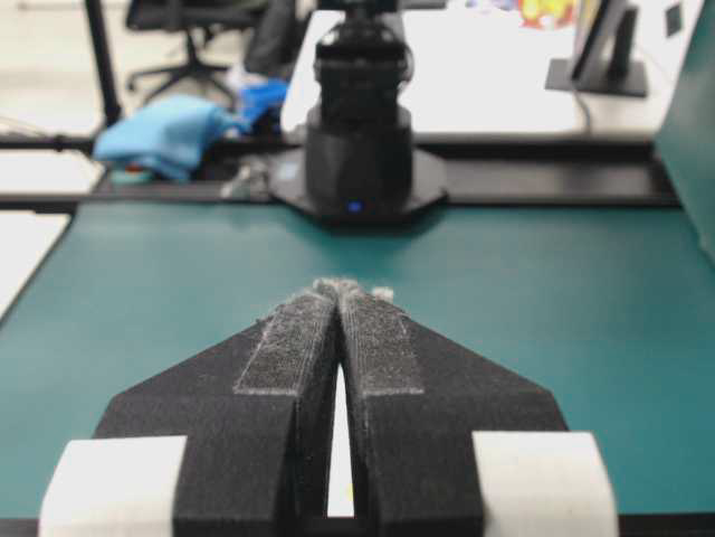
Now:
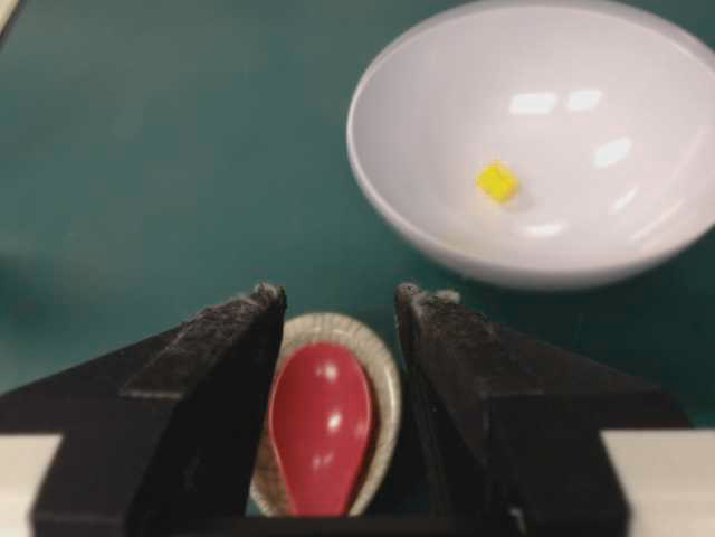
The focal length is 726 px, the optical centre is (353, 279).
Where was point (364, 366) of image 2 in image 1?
out of view
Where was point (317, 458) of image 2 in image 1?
out of view
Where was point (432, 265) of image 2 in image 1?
out of view
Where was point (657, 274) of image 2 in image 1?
out of view
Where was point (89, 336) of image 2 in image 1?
out of view
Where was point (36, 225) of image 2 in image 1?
out of view
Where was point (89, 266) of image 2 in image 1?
out of view
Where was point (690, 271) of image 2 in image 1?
out of view
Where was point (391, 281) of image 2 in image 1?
out of view
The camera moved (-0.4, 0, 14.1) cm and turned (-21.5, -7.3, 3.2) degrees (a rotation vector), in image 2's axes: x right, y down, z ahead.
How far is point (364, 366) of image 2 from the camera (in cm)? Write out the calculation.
Match in image 1: out of view, so can't triangulate
Depth ≈ 27.4 cm
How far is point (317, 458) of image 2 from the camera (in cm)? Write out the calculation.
Match in image 1: out of view, so can't triangulate
Depth ≈ 25.8 cm
